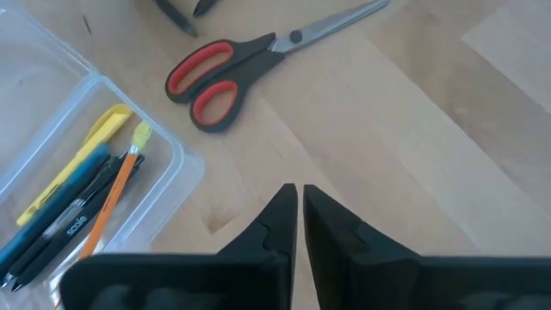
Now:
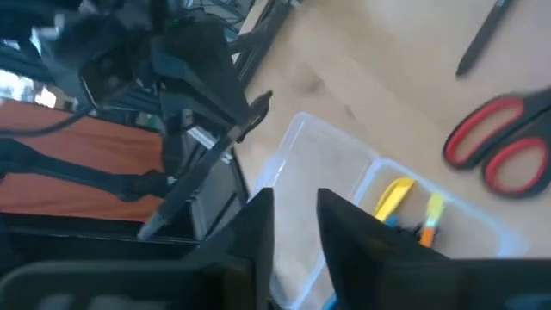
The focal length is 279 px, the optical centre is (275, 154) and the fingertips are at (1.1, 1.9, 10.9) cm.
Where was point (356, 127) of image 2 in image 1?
[90, 42]
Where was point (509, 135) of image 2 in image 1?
[217, 75]
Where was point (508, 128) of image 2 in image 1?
[217, 70]
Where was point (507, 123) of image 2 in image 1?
[218, 65]
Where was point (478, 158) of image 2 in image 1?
[192, 94]
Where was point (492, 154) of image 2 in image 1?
[201, 91]
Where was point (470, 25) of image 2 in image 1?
out of view
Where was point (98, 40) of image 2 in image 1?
out of view
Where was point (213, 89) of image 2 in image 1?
out of view
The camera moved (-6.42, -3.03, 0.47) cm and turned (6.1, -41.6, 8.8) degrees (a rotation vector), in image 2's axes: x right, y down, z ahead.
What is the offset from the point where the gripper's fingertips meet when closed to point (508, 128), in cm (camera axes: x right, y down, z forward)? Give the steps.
Match in image 1: (217, 70)
Lens distortion: small
Corrected for the turn = (217, 70) rotated by (-6.1, 41.6, -8.8) degrees = (421, 89)
Parallax in x = 421 - 508 = -87 px
Pixels from centre = 421 - 275 = 146 px
Depth = (focal length · move right - pixels from centre · move ahead) / parallax = (279 · (-6.42) - 146 · 0.47) / (-87) = (-1791.18 - 68.62) / (-87) = -1859.8 / (-87) = 21.4 cm
Right of the camera ≈ 18.1 cm
Down from the camera ≈ -2.0 cm
From the fingertips = (right, down, depth) - fingertips = (18.1, -2.0, 21.4) - (1.1, 1.9, 10.9) = (17.0, -3.9, 10.5) cm
Would the fingertips close on that exact spot? no
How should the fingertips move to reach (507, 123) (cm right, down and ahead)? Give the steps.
Match in image 1: (218, 65)
Lens distortion: small
Corrected for the turn = (218, 65) rotated by (-6.1, 41.6, -8.8) degrees = (421, 83)
Parallax in x = 421 - 507 = -86 px
Pixels from centre = 421 - 275 = 146 px
Depth = (focal length · move right - pixels from centre · move ahead) / parallax = (279 · (-6.42) - 146 · 0.47) / (-86) = (-1791.18 - 68.62) / (-86) = -1859.8 / (-86) = 21.6 cm
Right of the camera ≈ 18.2 cm
Down from the camera ≈ -2.5 cm
From the fingertips = (right, down, depth) - fingertips = (18.2, -2.5, 21.6) - (1.1, 1.9, 10.9) = (17.1, -4.4, 10.7) cm
Would the fingertips close on that exact spot? no
